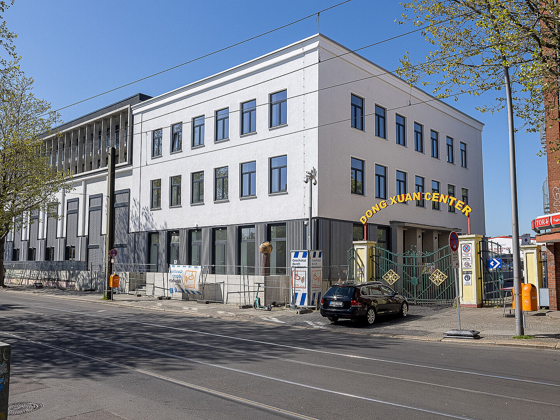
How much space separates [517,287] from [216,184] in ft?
64.4

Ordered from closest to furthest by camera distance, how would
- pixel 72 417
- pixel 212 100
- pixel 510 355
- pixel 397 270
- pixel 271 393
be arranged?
pixel 72 417, pixel 271 393, pixel 510 355, pixel 397 270, pixel 212 100

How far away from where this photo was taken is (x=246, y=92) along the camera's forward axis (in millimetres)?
29571

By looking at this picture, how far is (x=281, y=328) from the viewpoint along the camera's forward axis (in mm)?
17561

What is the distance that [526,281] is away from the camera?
2141 centimetres

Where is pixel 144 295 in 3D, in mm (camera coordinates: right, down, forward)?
(-8427, 5301, 31836)

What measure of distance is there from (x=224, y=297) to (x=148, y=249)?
33.3 feet

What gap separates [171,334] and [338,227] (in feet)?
44.7

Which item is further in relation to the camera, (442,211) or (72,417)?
(442,211)

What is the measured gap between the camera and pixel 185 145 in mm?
33157

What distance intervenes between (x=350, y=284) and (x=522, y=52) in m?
9.12

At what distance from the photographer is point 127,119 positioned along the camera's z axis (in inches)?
1550

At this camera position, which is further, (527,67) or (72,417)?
(527,67)

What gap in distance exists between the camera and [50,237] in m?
46.5

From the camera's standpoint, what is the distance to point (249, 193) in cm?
2899

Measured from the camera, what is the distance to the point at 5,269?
49.6 m

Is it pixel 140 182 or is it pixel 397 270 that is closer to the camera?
pixel 397 270

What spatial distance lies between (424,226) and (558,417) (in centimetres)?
2670

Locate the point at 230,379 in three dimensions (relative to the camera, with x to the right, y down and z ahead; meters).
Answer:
(-0.84, 2.87, 8.70)

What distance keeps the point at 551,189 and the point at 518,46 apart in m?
9.09

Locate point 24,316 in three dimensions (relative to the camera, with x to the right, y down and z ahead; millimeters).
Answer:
(-9418, 3911, 18685)

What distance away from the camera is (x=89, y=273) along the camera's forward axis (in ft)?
125

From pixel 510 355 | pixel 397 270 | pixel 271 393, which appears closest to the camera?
pixel 271 393
